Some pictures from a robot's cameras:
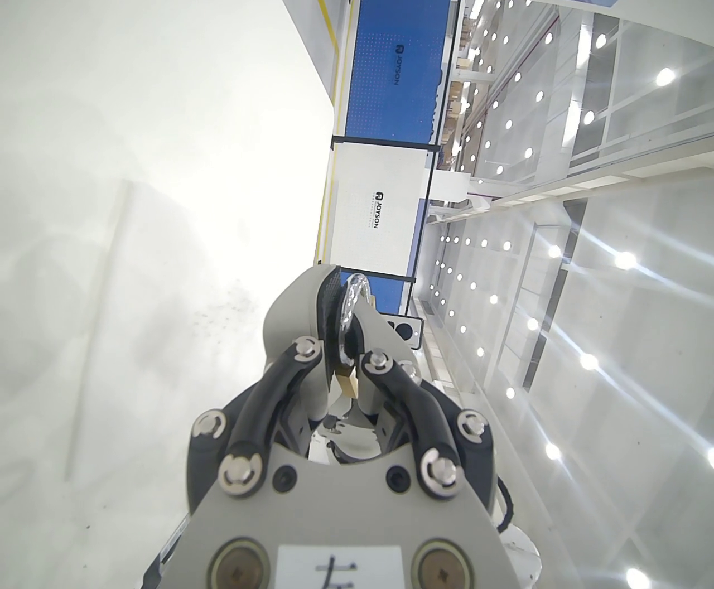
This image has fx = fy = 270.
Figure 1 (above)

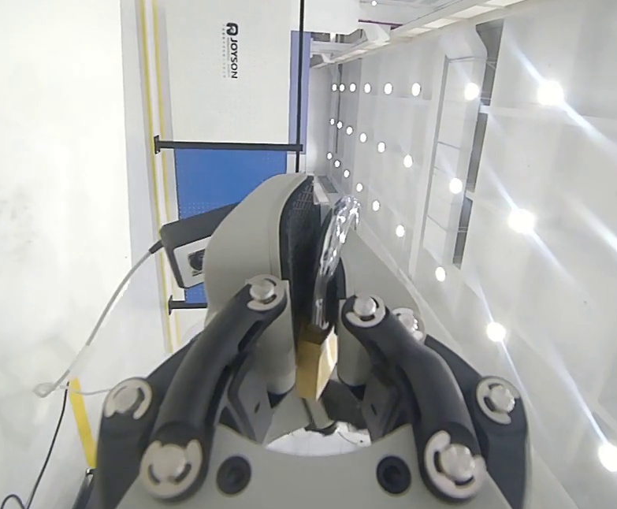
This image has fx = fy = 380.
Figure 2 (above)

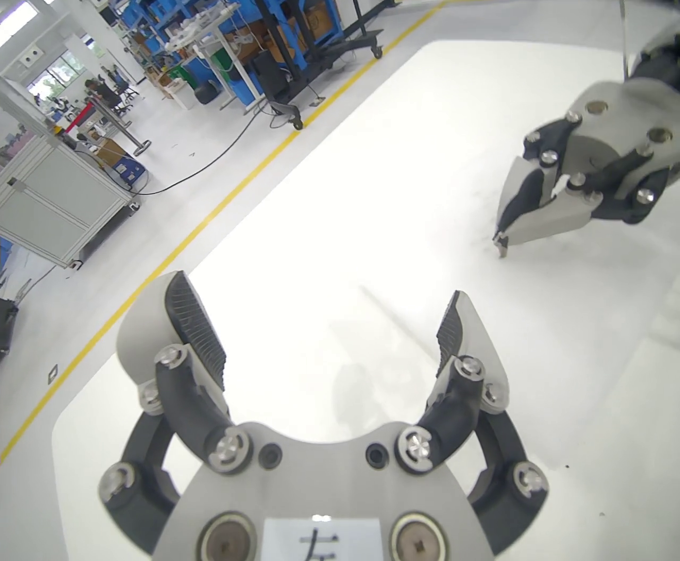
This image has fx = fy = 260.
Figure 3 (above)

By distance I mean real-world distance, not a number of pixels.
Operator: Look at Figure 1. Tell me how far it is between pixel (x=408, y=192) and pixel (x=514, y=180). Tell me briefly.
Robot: Roughly 3.63 m in a straight line.
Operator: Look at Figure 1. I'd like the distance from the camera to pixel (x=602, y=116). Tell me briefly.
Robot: About 3.39 m from the camera.
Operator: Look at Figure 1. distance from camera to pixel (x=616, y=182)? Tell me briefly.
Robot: Approximately 3.30 m.
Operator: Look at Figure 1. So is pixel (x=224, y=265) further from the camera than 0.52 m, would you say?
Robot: no
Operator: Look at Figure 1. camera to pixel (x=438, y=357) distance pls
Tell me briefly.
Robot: Maybe 6.69 m.
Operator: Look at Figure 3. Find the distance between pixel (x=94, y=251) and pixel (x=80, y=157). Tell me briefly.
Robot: I get 0.86 m.
